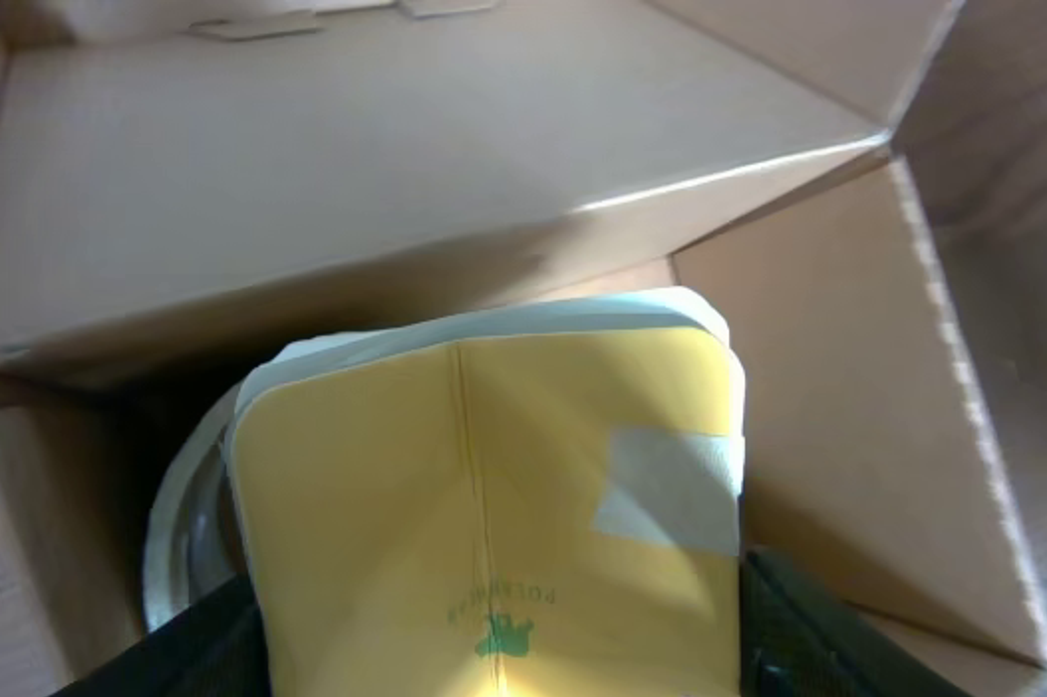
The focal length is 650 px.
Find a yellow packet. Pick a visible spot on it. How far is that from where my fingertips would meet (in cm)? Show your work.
Where the fingertips would meet: pixel (505, 586), depth ≈ 9.5 cm
Yellow packet: pixel (489, 519), depth ≈ 8.3 cm
Ahead = object depth − fingertip depth = 8.3 − 9.5 = -1.2 cm
Right of the fingertips ≈ -0.2 cm
Down from the fingertips ≈ -1.3 cm
Distance = √(ahead² + right² + down²) = √((-1.2)² + (-0.2)² + (-1.3)²) = 1.8 cm
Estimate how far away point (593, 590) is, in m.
0.083
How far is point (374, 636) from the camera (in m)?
0.079
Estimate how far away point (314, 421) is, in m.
0.073
